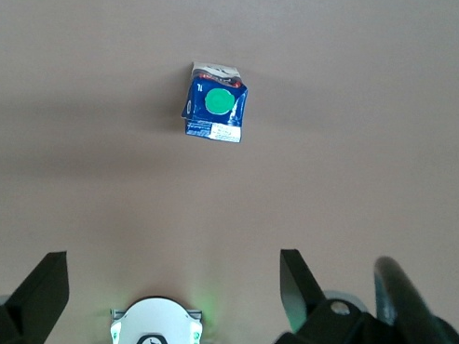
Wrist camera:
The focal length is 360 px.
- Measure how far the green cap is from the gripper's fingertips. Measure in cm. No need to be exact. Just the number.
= 29
